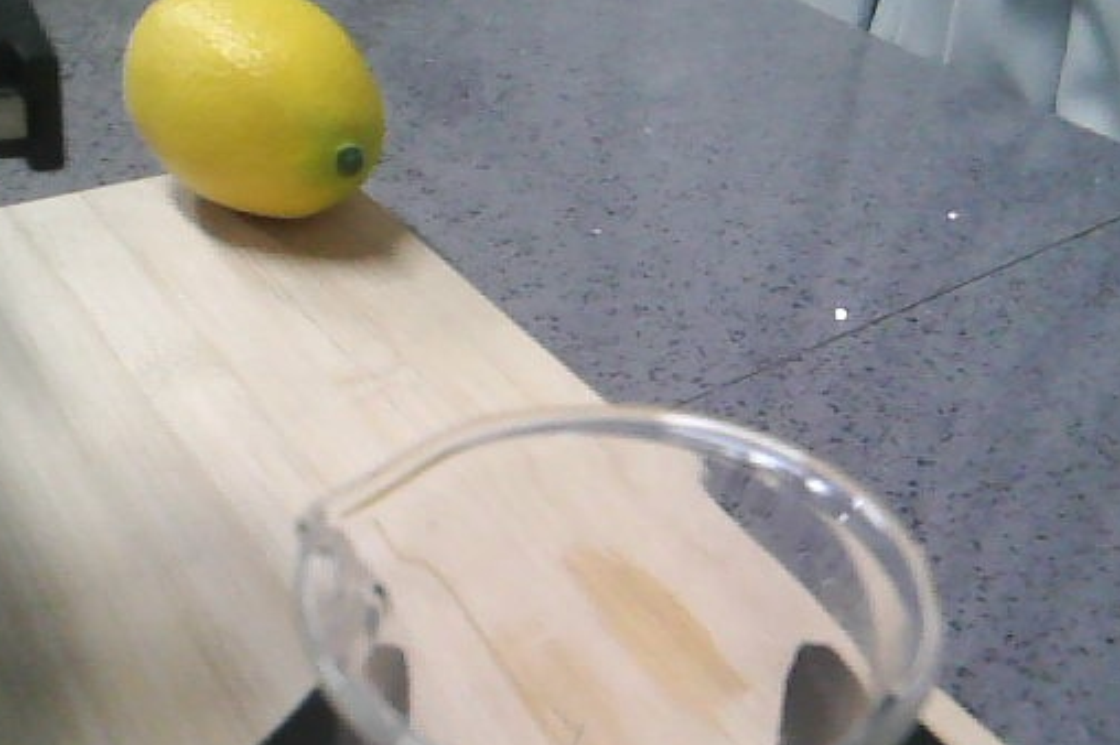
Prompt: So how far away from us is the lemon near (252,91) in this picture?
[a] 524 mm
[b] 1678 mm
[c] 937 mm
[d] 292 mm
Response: [d] 292 mm

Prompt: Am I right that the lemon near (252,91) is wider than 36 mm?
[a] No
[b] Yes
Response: [b] Yes

